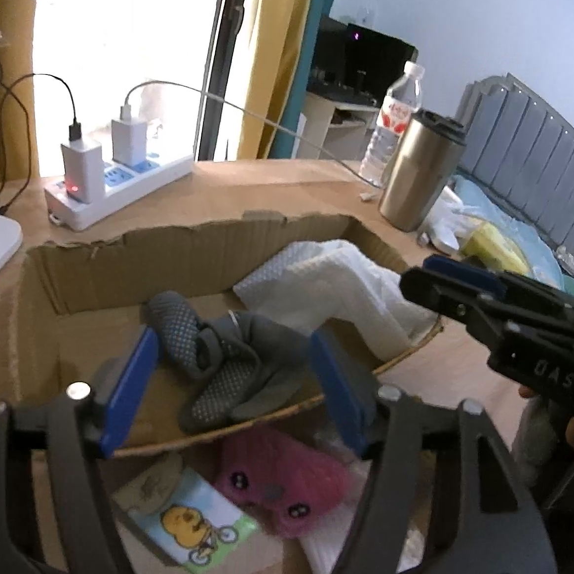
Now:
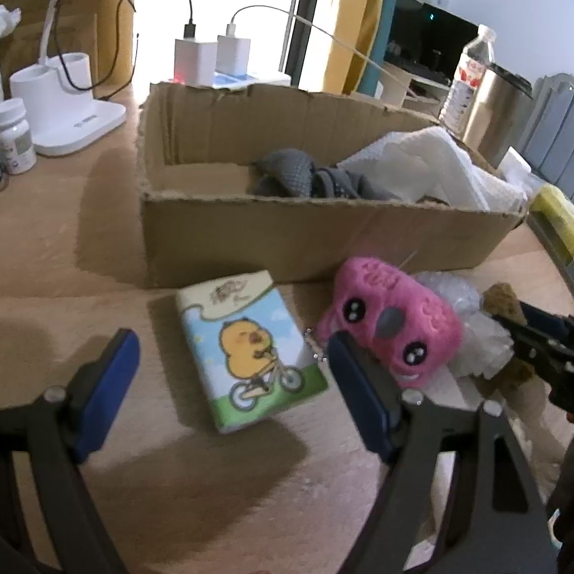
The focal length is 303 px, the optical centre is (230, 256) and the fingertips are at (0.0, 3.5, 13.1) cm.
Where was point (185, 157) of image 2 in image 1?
[74, 306]
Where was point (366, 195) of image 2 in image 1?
[257, 343]
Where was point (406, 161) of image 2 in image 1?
[307, 285]
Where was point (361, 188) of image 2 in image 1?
[251, 337]
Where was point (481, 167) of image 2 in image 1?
[395, 270]
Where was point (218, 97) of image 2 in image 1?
[93, 251]
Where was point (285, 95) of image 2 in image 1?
[164, 236]
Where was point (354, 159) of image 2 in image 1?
[250, 280]
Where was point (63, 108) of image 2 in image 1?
out of view
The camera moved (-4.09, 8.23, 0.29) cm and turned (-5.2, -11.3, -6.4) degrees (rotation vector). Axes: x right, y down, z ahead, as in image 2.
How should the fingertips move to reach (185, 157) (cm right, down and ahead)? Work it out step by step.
In image 1: (74, 306)
Lens distortion: too large to triangulate
Depth: about 21.5 cm
Right of the camera: about -3.4 cm
Down from the camera: about -7.4 cm
Offset = (right, down, depth) - fingertips = (-3.4, -7.4, 21.5) - (0.0, 3.5, 13.1) = (-3.4, -10.9, 8.4) cm
Is that point where the fingertips would close? no
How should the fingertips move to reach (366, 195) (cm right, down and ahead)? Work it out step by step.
In image 1: (257, 343)
Lens distortion: large, but it mostly cancels out here
With the camera's turn undone = (257, 343) rotated by (5.2, 11.3, 6.4) degrees = (309, 322)
Disparity in y = 322 - 195 = 127 px
Pixels from centre = 322 - 256 = 66 px
Depth = (focal length * move down - pixels from centre * move ahead) / disparity = (303 * 8.23 - 66 * 0.29) / 127 = (2493.69 - 19.14) / 127 = 2474.55 / 127 = 19.5 cm
Right of the camera: about 9.6 cm
Down from the camera: about -4.3 cm
Offset = (right, down, depth) - fingertips = (9.6, -4.3, 19.5) - (0.0, 3.5, 13.1) = (9.6, -7.8, 6.4) cm
Is that point where the fingertips would close? no
